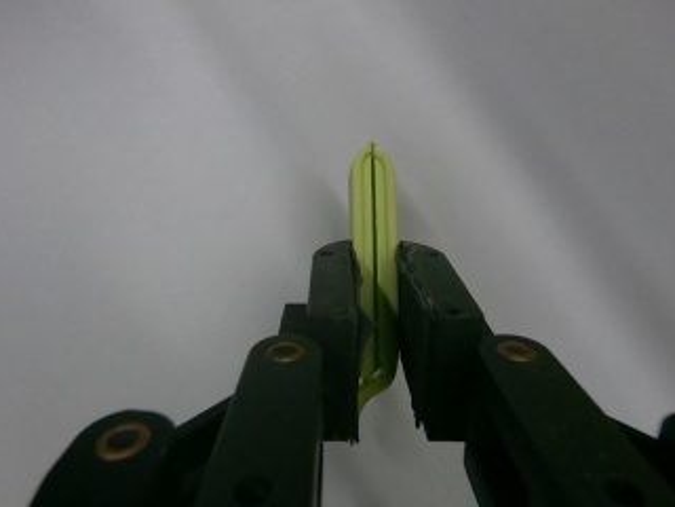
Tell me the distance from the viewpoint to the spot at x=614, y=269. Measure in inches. 5.3
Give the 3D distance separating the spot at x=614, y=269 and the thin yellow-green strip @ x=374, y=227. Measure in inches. 3.4
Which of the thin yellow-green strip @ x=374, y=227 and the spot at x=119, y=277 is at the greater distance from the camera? spot at x=119, y=277
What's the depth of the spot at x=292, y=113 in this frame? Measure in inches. 5.7
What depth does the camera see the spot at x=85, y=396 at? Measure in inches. 4.8
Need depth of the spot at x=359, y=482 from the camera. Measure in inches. 4.7
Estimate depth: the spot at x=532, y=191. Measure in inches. 5.5
